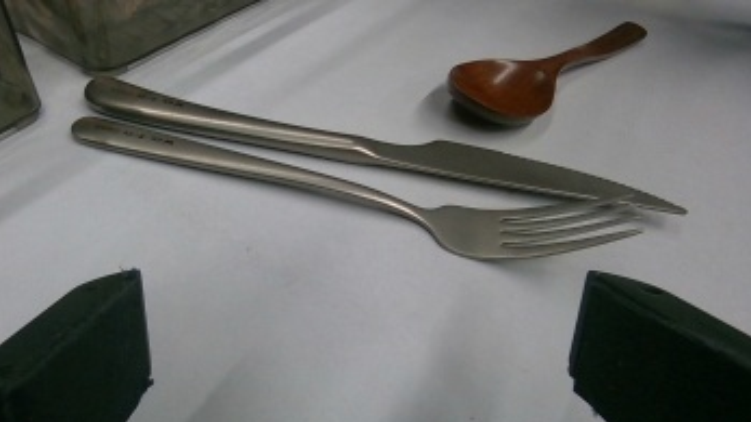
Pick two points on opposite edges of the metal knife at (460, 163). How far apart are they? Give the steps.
True span ~ 22.9 cm
Opposite edges: (84, 93), (674, 203)
Span in pixels = sqrt((674 - 84)**2 + (203 - 93)**2) = 600 px
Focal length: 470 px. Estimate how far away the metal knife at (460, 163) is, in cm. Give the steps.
Distance = focal length * true span / span in pixels = 470 * 22.9 / 600 = 17.9 cm
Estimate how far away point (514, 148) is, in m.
0.201
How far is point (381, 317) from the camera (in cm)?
14.1
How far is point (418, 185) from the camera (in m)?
0.178
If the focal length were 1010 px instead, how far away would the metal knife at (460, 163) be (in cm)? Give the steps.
Distance = focal length * true span / span in pixels = 1010 * 22.9 / 600 = 38.5 cm
